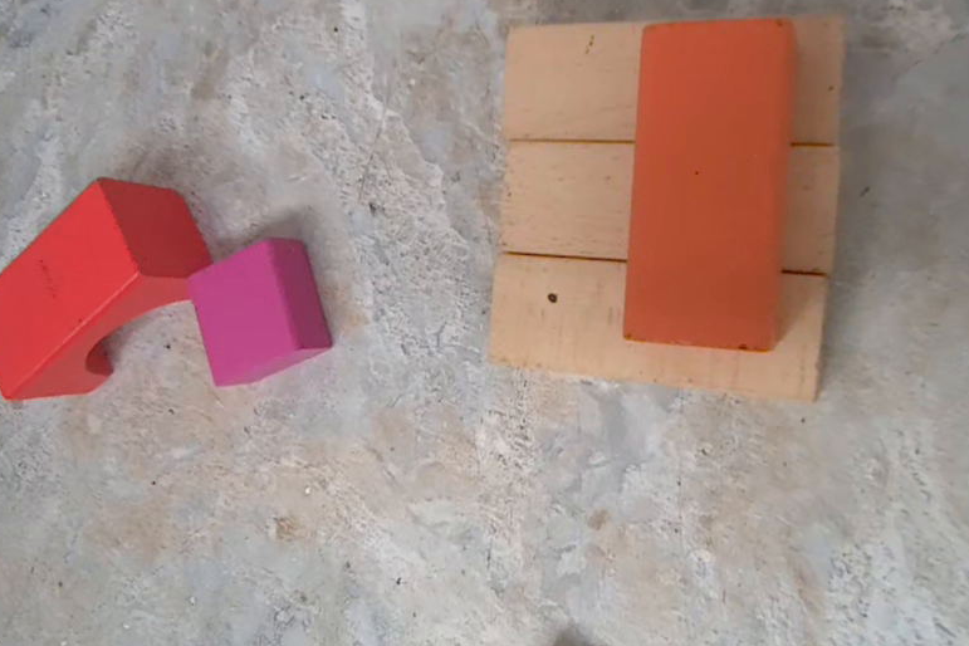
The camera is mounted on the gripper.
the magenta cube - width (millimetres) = 33
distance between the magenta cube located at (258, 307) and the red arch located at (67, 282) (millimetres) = 53
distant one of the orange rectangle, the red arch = red arch
